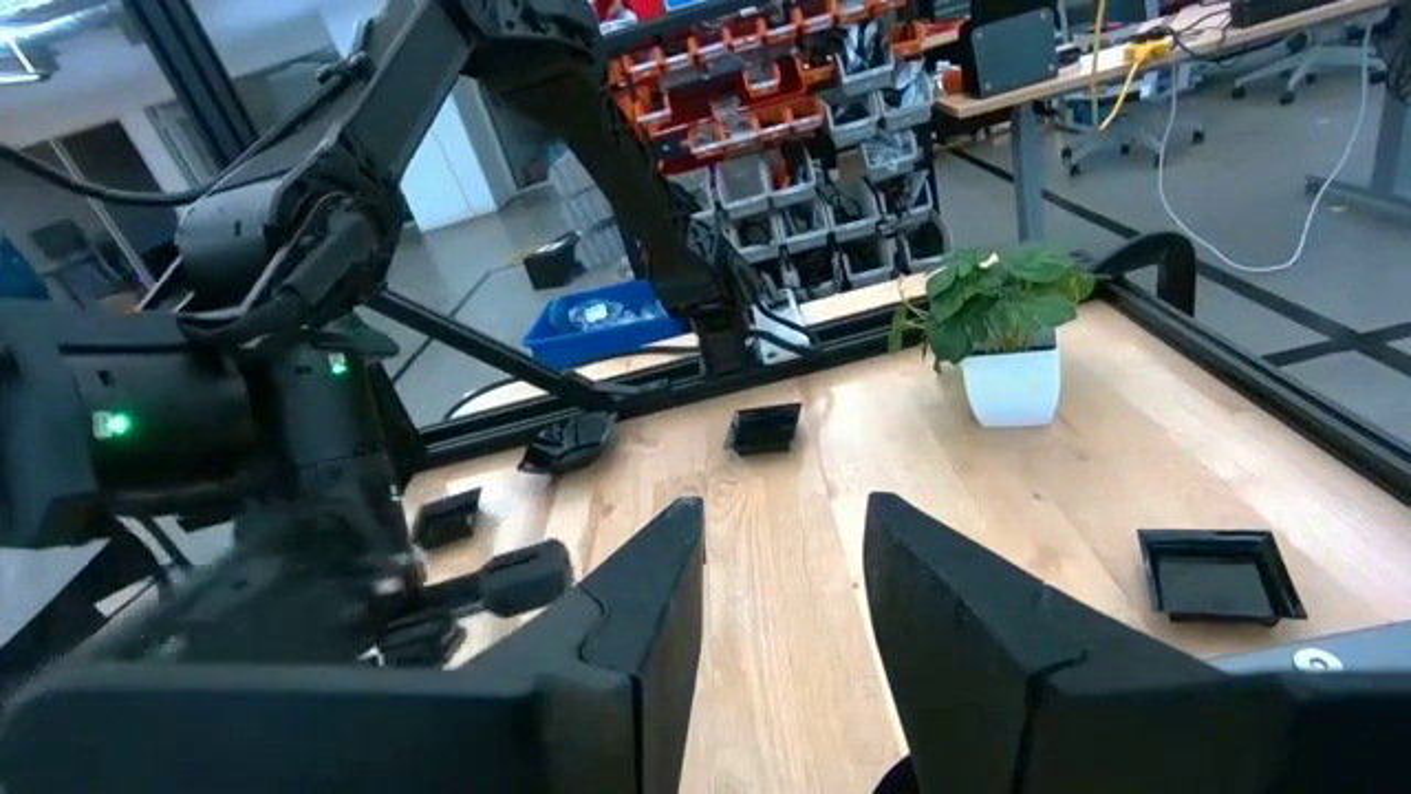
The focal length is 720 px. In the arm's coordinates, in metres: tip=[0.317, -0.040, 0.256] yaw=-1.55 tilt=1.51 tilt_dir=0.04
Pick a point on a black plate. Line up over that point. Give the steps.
Black plate: at (1218, 574)
Spot straight below the gripper: below the image
Error right in the image ≈ 0.203 m
Error up in the image ≈ 0.216 m
Image right, in the arm's axes = (cos(yaw), sin(yaw)) = (cos(-1.55), sin(-1.55)) = (0.021, -1.000)
Image up, in the arm's axes = (-sin(yaw), cos(yaw)) = (1.000, 0.021)
Move = error right * image right + error up * image up = 0.203 * (0.021, -1.000) + 0.216 * (1.000, 0.021) = (0.220, -0.198) m
Goal = tip + move = (0.317, -0.040) + (0.220, -0.198) = (0.537, -0.238) m
Length of the move = sqrt(0.220^2 + (-0.198)^2) = 0.296 m
Lined up before the move (within 0.02 m)? 0.296 >= 0.02, so no
